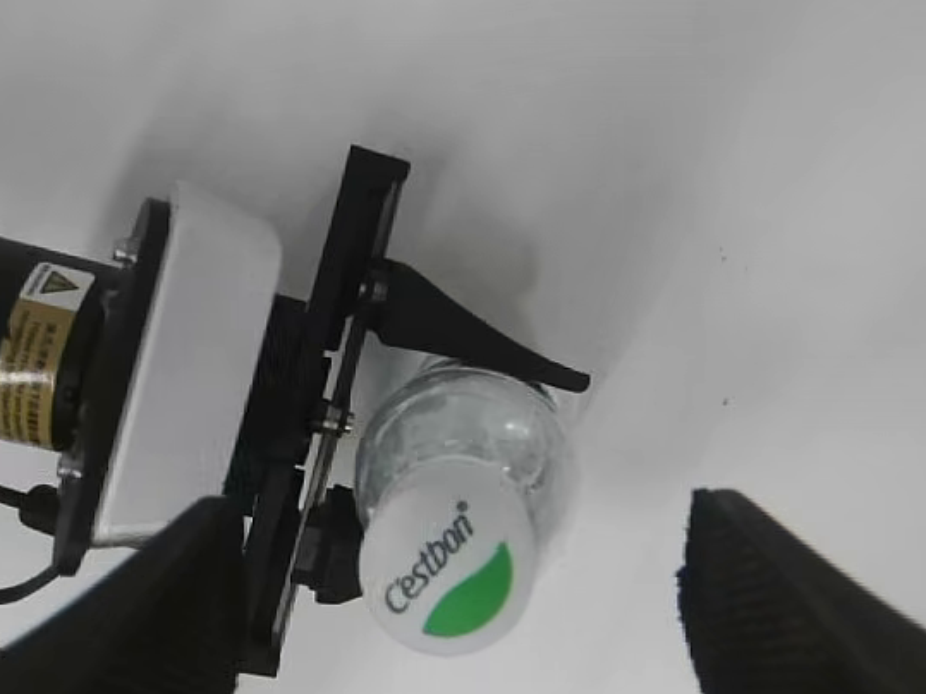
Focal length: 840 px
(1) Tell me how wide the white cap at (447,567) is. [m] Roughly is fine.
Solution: The white cap at (447,567): about 0.03 metres.
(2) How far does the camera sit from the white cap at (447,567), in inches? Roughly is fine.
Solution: Roughly 6 inches from the viewpoint.
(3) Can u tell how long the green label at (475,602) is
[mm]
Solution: It measures roughly 18 millimetres.
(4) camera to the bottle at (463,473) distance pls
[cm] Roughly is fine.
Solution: About 15 centimetres.
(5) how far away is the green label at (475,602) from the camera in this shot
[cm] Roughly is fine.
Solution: 15 centimetres or so.
